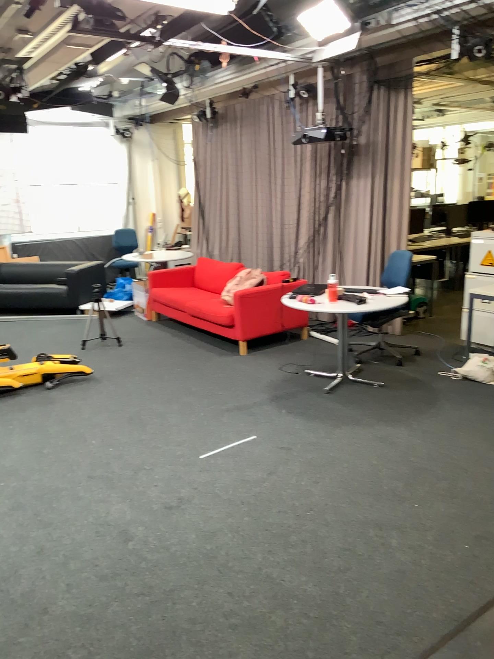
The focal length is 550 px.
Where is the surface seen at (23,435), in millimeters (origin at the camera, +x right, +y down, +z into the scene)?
(-1528, 773, 3758)

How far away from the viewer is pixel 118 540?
2584 millimetres

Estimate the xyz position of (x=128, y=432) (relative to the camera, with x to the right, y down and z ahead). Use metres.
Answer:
(-0.80, 0.75, 3.74)

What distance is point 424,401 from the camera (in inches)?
161

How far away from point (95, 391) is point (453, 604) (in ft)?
10.6

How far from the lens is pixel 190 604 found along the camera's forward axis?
2.17 metres

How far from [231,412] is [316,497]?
128cm

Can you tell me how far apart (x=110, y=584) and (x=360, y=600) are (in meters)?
1.03

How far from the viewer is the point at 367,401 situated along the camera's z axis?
13.5 feet

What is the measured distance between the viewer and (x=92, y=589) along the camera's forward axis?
7.46 ft

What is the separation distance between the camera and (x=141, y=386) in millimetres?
4637

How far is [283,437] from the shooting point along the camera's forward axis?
3600 millimetres

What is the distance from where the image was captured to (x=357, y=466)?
10.5 feet

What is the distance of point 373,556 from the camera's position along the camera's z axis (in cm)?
241

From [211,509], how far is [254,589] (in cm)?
63

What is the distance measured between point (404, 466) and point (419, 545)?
733 mm

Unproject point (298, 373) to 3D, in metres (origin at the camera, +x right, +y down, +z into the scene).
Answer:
(0.46, 0.45, 4.81)

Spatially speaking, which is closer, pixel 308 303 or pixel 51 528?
pixel 51 528

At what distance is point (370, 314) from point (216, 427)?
145 cm
